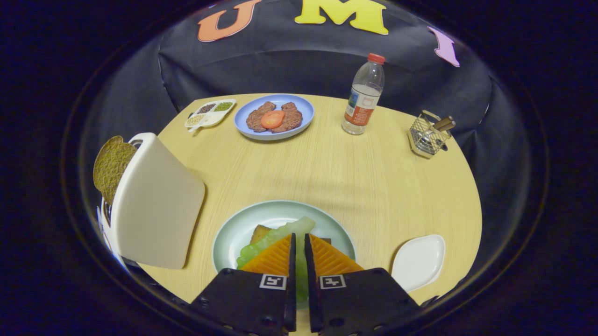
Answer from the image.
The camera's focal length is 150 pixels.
[INFO] depth excess of the small seasoning dish near (210, 113) over the pale green plate near (230, 235): 19.8cm
[INFO] Euclidean the small seasoning dish near (210, 113)–the round wooden table near (355, 182): 47.3cm
[INFO] the blue plate near (299, 106) observed depth: 39.5cm
[INFO] the round wooden table near (355, 182) distance to camera: 26.9cm
[INFO] camera range to the point at (280, 260): 8.8cm
[INFO] farther from viewpoint the point at (233, 138) vs the point at (322, 106): the point at (322, 106)
[INFO] d(the pale green plate near (230, 235), the point at (322, 106)): 45.7cm
[INFO] the point at (372, 162) distance from lens: 30.2cm
